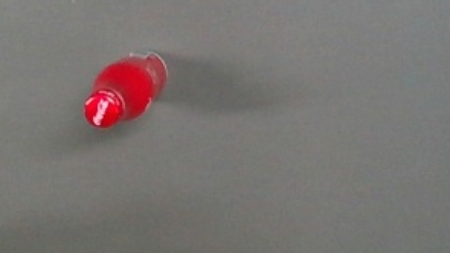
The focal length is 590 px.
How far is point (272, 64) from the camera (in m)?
0.607
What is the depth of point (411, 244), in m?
0.647
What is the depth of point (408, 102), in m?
0.611
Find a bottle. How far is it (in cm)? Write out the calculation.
Pixel: (131, 81)
Endpoints: (112, 65), (138, 117)
Apparent span = sqrt((138 - 112)^2 + (117 - 65)^2) = 58 px
Real span: about 5.2 cm
Depth = focal length * real span / apparent span = 590 * 5.2 / 58 = 52.9 cm
